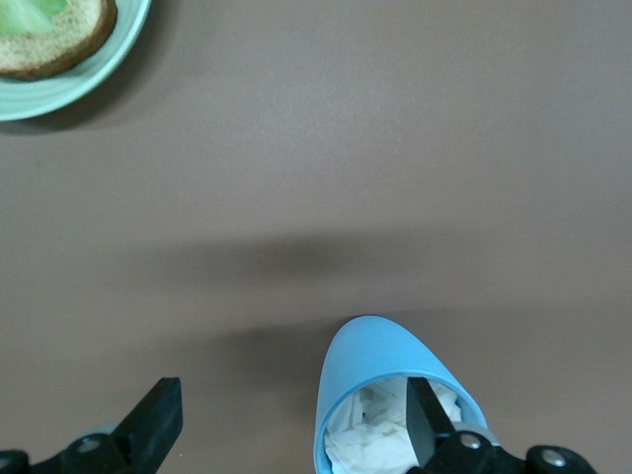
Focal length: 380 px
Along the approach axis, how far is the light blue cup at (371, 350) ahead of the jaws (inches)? The approach depth from the fingertips to the light blue cup at (371, 350) is about 1.4 inches.
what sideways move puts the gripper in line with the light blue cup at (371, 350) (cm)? In the left-right direction, the light blue cup at (371, 350) is displaced from the claw by 3.8 centimetres right.
